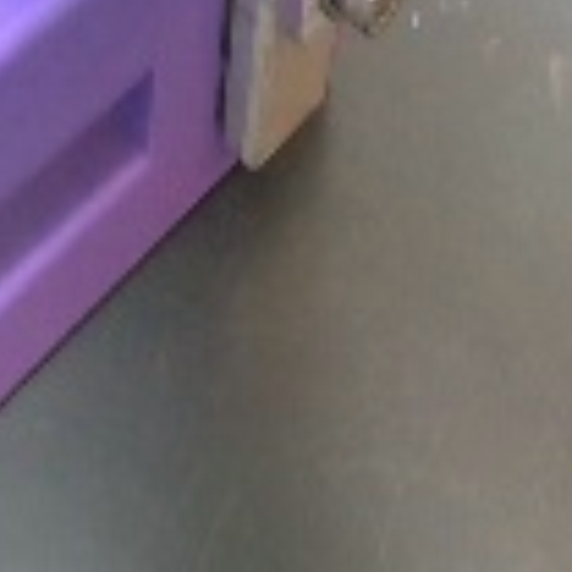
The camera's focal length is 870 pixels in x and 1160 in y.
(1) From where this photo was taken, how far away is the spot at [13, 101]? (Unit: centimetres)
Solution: approximately 10.7 centimetres
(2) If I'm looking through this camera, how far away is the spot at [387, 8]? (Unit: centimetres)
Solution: approximately 13.6 centimetres
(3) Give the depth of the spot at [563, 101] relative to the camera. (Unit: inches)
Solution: approximately 6.8 inches
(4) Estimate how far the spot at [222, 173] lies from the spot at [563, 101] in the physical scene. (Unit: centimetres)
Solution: approximately 6.8 centimetres
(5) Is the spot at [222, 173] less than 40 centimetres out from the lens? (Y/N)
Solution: Y
